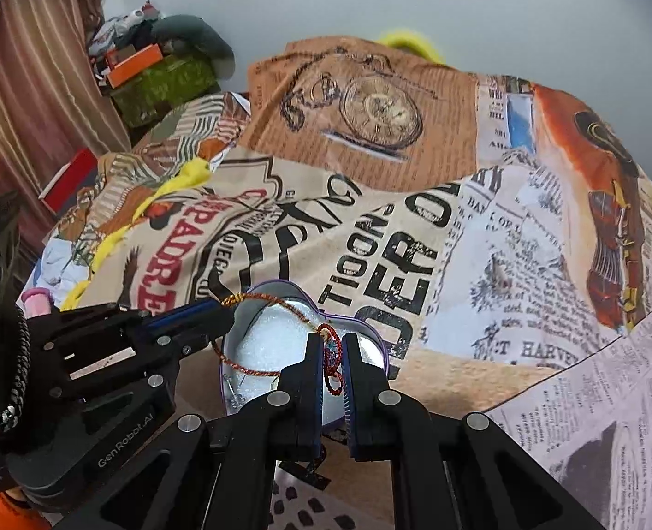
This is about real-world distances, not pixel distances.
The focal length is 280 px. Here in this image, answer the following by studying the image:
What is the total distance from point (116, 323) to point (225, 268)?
0.350 ft

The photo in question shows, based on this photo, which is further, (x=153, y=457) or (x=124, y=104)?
(x=124, y=104)

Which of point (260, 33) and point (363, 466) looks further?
point (260, 33)

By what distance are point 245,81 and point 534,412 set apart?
1.722 m

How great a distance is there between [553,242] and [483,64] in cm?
106.1

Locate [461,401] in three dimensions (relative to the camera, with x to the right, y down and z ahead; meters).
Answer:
(0.077, 0.076, 0.135)

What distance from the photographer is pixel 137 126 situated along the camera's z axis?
1205mm

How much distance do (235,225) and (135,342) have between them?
150 mm

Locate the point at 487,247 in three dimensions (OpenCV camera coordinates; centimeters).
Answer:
(12.9, -1.5, 20.3)

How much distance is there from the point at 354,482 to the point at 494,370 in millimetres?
102

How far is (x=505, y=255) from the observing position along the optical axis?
19.3cm

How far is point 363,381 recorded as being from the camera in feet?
0.286

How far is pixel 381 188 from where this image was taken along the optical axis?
1.143 feet

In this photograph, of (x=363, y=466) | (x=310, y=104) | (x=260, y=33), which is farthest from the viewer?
(x=260, y=33)

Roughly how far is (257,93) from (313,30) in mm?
939

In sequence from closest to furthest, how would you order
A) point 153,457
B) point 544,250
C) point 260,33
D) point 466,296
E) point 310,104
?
point 153,457, point 466,296, point 544,250, point 310,104, point 260,33

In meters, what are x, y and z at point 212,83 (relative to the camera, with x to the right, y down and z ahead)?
(-0.648, -1.045, 1.302)

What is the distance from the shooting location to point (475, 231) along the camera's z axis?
0.217 meters

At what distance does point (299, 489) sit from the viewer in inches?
4.75

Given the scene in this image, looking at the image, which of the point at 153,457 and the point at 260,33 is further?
the point at 260,33

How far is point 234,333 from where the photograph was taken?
6.76 inches

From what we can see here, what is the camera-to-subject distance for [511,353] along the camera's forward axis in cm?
14.1

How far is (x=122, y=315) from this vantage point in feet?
0.425
